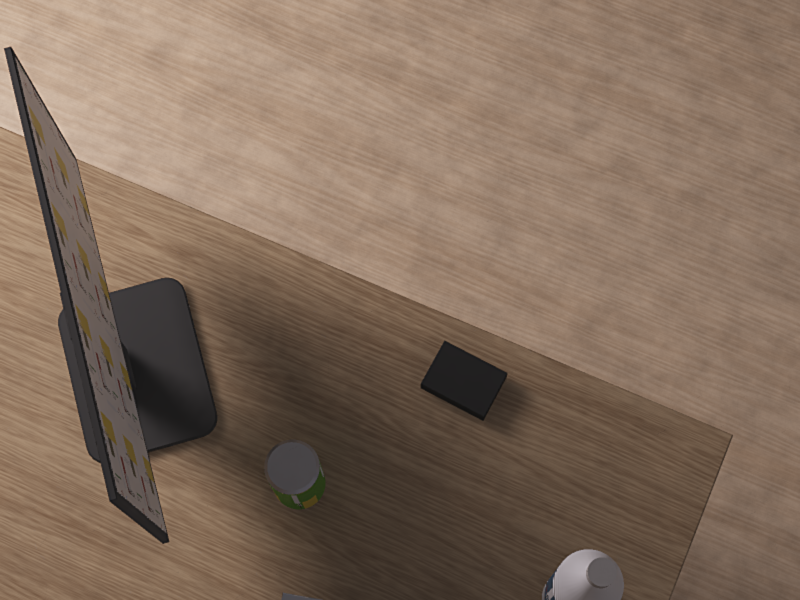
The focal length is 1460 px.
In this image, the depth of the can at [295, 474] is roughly 1.7 metres.
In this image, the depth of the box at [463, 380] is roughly 1.9 metres.
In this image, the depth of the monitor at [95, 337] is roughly 1.6 metres.
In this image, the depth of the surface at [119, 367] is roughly 1.7 metres.
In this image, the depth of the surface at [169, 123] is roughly 2.7 metres.
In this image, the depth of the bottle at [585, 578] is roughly 1.5 metres.
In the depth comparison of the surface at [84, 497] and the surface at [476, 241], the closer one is the surface at [84, 497].
